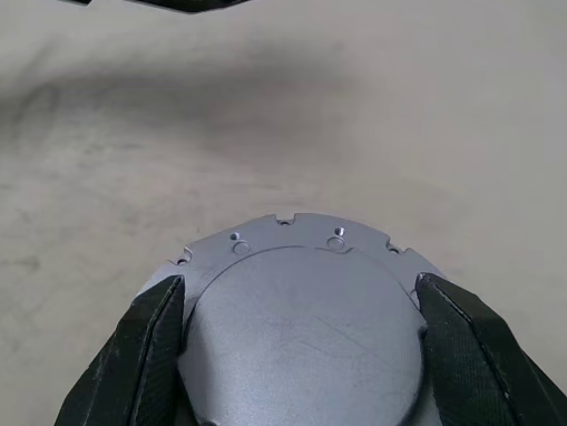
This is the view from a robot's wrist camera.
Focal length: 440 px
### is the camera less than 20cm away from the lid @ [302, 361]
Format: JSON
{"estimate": true}

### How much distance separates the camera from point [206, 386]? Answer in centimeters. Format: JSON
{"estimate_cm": 8.7}

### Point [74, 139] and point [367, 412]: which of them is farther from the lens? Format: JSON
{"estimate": "point [74, 139]"}

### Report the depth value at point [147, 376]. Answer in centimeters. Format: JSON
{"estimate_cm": 6.9}

